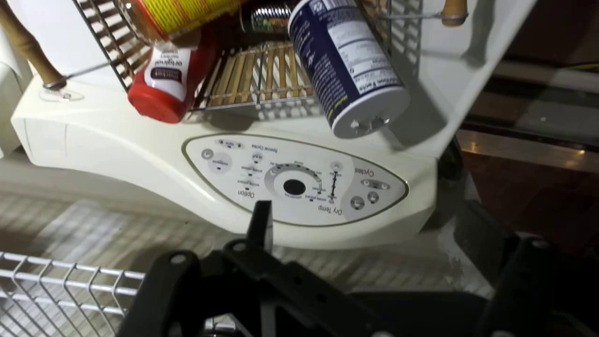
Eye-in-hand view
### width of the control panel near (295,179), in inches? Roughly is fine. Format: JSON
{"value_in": 5}

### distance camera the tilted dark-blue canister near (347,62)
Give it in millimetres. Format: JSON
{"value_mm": 325}

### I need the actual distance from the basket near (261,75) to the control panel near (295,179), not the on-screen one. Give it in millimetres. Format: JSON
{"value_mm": 173}

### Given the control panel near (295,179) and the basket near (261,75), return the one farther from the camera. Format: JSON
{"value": "control panel"}

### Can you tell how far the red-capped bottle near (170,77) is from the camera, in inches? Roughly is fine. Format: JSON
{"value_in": 15}

